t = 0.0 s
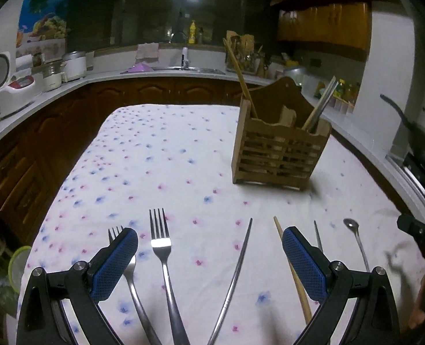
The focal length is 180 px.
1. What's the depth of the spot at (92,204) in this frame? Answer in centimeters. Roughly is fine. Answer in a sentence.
The distance between the lens and the spot at (92,204) is 22 cm.
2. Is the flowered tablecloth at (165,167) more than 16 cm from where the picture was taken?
yes
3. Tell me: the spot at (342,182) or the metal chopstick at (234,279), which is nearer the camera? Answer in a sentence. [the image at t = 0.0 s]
Weighing the spot at (342,182) against the metal chopstick at (234,279) for camera distance, the nearer is the metal chopstick at (234,279).
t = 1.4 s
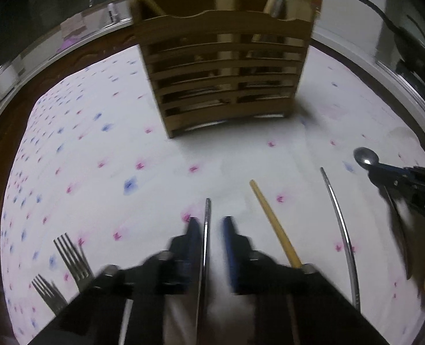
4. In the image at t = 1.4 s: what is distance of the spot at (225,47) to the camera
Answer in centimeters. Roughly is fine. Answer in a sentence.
The spot at (225,47) has a depth from the camera of 11 cm.
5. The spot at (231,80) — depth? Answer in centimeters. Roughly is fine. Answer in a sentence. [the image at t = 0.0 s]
Seen from the camera, the spot at (231,80) lies at a depth of 118 cm.
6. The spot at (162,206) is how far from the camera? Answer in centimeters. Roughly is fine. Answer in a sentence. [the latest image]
The spot at (162,206) is at a depth of 13 cm.
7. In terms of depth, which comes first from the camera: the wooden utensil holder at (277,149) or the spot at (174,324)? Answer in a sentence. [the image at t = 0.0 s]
Depth-wise, of the wooden utensil holder at (277,149) and the spot at (174,324), the nearer is the spot at (174,324).
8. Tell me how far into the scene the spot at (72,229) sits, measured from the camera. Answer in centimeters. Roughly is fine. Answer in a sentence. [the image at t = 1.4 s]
The distance between the lens and the spot at (72,229) is 12 cm.
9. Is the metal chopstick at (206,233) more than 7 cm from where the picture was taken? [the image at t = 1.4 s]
yes
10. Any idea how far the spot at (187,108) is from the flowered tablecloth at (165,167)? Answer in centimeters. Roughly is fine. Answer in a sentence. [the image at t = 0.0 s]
In the real scene, the spot at (187,108) and the flowered tablecloth at (165,167) are separated by 32 cm, point to point.
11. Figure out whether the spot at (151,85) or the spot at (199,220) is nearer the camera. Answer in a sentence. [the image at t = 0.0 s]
The spot at (199,220) and the spot at (151,85) differ in depth, and the closer of them is the spot at (199,220).
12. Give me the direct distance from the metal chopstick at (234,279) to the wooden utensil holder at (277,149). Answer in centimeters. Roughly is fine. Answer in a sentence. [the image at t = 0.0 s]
As the crow flies, the metal chopstick at (234,279) to the wooden utensil holder at (277,149) is 19 cm.
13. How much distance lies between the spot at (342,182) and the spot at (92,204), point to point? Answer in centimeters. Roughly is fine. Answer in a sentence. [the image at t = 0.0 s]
The direct distance between the spot at (342,182) and the spot at (92,204) works out to 51 cm.
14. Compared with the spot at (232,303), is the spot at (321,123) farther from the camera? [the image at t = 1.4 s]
yes
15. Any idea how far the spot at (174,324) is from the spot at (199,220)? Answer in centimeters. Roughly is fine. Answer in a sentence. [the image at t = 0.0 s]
The direct distance between the spot at (174,324) and the spot at (199,220) works out to 14 cm.
